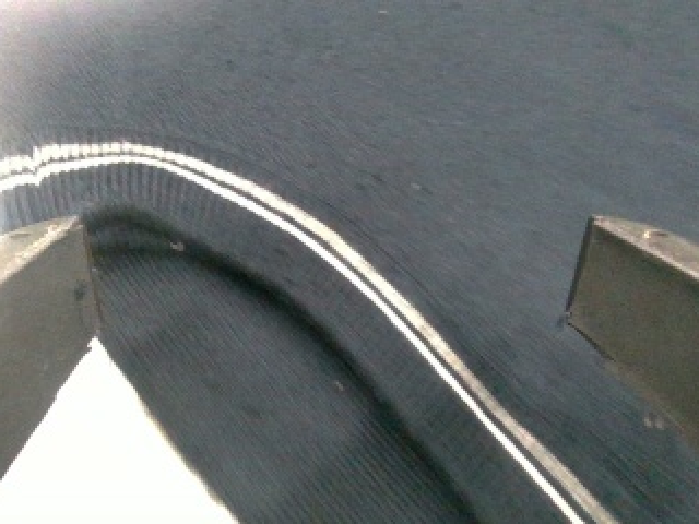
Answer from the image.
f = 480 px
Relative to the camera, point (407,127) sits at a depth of 15.8 centimeters.
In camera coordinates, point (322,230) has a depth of 13.3 centimeters.
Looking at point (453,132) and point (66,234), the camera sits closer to point (66,234).
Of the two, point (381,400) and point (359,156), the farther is point (359,156).
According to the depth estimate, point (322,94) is 15.7 centimeters from the camera.
